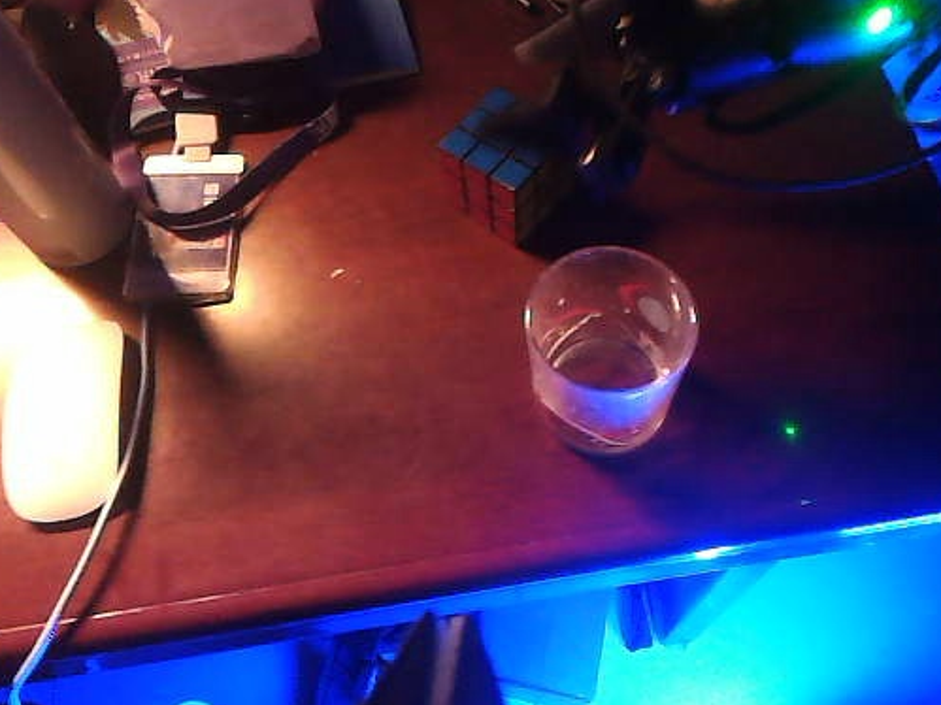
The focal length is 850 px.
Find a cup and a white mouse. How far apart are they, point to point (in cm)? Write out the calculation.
Cup: at (610, 311), depth ≈ 45.3 cm
White mouse: at (65, 387), depth ≈ 46.1 cm
Gap in the image plane ≈ 29.4 cm
Depth gap = 46.1 - 45.3 = 0.8 cm
Distance = √(gap in the image plane² + depth gap²) = √(29.4² + 0.8²) = 29.4 cm
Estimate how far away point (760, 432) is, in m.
0.46
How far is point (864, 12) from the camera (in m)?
0.33
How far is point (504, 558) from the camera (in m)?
0.43
